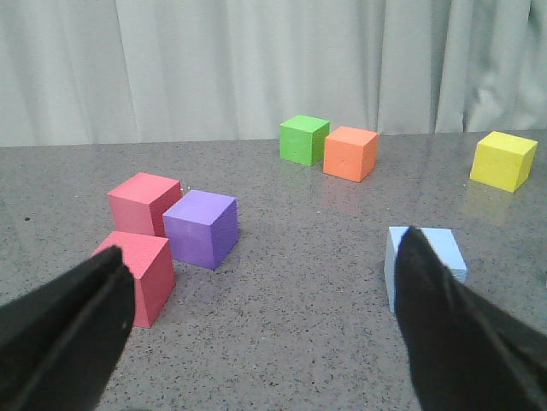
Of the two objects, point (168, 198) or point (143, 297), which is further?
point (168, 198)

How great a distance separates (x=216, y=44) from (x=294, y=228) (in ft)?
1.200

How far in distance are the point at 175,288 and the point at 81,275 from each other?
0.375 m

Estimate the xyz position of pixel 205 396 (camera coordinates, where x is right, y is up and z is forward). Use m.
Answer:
(-0.054, -0.166, 0.333)

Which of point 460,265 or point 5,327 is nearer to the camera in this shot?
point 5,327

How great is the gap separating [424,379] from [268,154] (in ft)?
2.107

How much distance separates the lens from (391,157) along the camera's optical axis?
2.322ft

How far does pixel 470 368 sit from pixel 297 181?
1.855ft

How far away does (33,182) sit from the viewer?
65.4 cm

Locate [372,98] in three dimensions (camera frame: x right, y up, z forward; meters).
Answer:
(0.178, 0.159, 0.763)

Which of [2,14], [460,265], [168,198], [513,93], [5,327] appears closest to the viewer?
[5,327]

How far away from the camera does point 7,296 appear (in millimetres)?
435

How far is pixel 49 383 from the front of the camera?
69 mm

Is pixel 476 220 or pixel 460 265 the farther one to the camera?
pixel 476 220

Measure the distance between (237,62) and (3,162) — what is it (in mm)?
434

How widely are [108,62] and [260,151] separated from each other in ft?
0.975

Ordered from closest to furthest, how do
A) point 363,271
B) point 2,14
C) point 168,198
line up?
point 363,271, point 168,198, point 2,14

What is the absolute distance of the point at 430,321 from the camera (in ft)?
0.293

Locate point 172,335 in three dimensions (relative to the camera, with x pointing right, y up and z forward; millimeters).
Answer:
(-94, -136, 387)

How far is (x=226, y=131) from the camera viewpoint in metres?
0.782

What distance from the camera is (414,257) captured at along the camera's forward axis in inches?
3.82

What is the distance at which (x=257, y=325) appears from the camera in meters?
0.394

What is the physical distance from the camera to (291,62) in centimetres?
73.0
